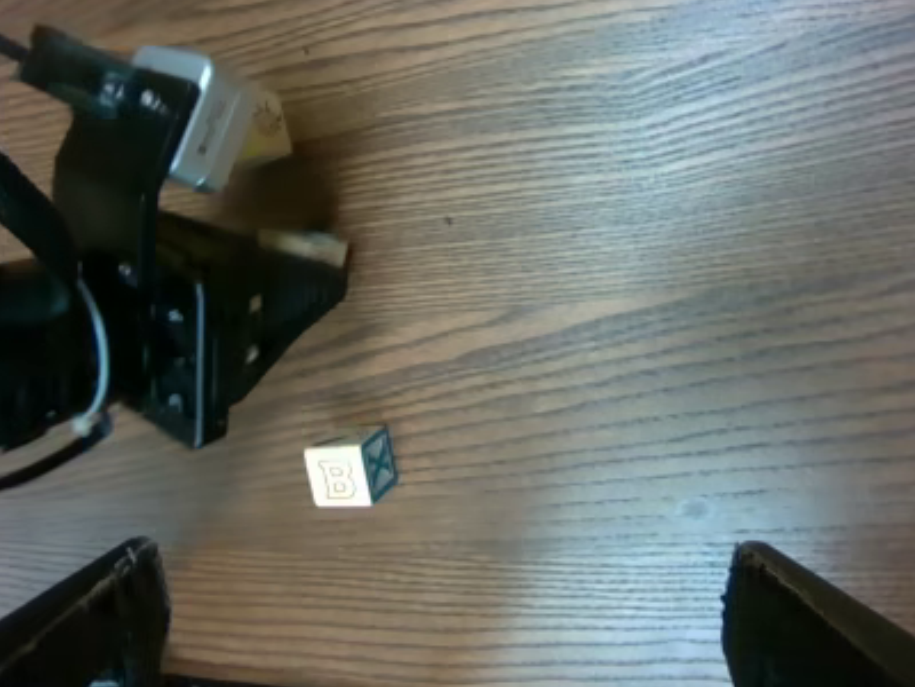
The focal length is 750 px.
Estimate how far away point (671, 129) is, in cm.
29.1
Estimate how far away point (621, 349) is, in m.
0.315
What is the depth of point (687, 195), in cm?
29.4
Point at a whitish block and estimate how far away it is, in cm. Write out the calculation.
Pixel: (348, 461)
Opposite edges: (309, 480), (394, 460)
Size in the image = √((394 - 309)² + (480 - 460)²) = 87 px
Real size ≈ 4.1 cm
Depth = focal length × real size / size in the image = 750 × 4.1 / 87 = 35.3 cm
